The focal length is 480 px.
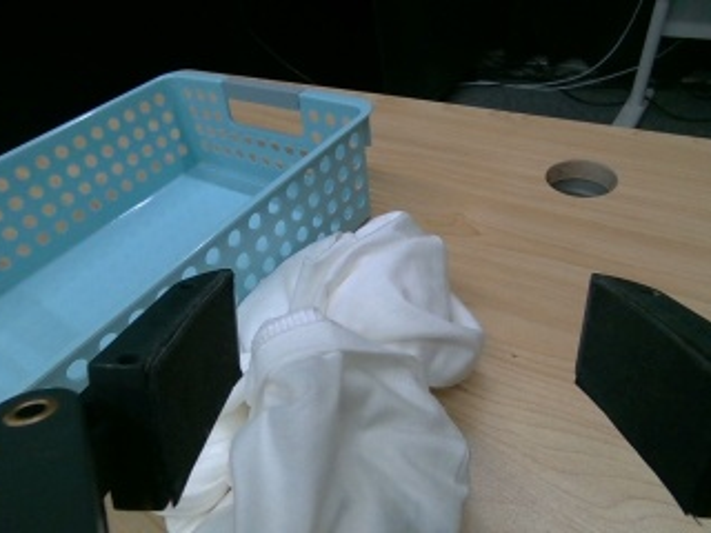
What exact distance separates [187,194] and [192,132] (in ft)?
0.19

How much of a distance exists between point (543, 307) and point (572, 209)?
0.10m

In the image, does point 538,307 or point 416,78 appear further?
point 416,78

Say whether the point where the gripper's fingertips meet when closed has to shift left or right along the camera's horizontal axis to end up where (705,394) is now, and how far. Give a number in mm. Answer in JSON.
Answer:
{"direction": "right", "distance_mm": 37}

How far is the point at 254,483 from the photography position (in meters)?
0.13

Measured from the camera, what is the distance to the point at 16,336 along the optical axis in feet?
1.04

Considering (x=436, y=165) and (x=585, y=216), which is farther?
(x=436, y=165)

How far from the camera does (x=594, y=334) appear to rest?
9.1cm

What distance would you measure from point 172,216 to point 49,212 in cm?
8.3

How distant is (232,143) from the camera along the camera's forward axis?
0.40m

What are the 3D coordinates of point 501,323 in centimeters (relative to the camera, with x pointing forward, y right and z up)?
(26.7, 8.1, -3.2)

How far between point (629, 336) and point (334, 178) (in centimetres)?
23.2

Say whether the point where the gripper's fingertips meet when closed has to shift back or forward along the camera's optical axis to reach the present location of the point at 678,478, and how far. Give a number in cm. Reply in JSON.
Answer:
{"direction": "back", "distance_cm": 4.2}

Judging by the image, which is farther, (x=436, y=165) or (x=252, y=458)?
(x=436, y=165)

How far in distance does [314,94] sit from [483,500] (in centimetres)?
26.4

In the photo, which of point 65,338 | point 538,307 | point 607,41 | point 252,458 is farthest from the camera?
point 607,41

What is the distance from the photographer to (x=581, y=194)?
36.7 centimetres

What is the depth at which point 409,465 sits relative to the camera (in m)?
0.16

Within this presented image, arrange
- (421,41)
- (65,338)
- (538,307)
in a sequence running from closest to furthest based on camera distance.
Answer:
(538,307)
(65,338)
(421,41)

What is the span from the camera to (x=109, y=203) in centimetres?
38.8

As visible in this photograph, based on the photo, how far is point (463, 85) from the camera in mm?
1834

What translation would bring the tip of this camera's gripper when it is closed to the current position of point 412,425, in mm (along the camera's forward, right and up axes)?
(60, 9, -50)

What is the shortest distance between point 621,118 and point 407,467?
1.67 metres

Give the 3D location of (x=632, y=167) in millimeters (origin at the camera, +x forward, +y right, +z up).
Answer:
(353, 206, 74)

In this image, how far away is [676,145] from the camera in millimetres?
366

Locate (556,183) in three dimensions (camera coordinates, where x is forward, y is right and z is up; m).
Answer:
(0.378, 0.159, 0.066)

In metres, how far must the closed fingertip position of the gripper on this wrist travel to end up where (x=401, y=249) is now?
0.12
